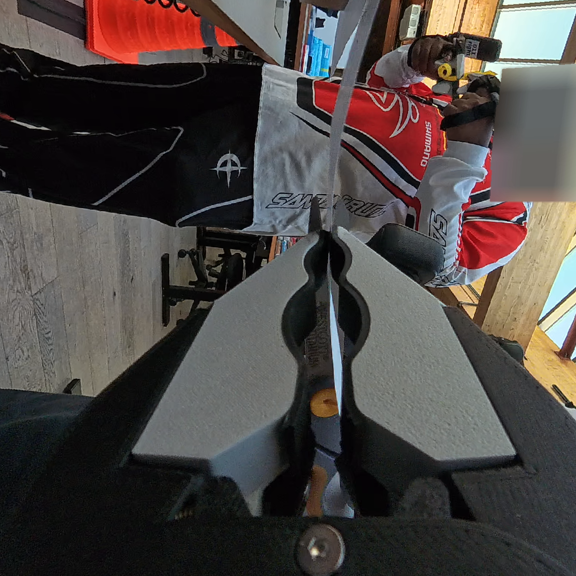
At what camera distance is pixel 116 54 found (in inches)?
64.78

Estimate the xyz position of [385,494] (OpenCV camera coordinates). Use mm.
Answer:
(45, 92, 182)

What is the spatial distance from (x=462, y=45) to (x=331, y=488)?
0.719 m

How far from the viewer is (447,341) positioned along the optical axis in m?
0.083

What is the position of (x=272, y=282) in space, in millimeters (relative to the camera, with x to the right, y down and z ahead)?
(-3, -2, 106)

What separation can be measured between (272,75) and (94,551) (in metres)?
0.877

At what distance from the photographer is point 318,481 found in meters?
0.197

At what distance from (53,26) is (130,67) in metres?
0.656

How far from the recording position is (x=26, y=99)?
1036mm

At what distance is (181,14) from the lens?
57.62 inches

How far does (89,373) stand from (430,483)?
2.227 meters

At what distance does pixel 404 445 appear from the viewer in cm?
6.5

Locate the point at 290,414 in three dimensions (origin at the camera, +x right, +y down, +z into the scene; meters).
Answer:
(0.001, 0.022, 0.073)

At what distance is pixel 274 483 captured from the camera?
199mm

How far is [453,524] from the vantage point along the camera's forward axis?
0.052 m

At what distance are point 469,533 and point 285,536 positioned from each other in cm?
2.4

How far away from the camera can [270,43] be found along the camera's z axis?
0.809 meters
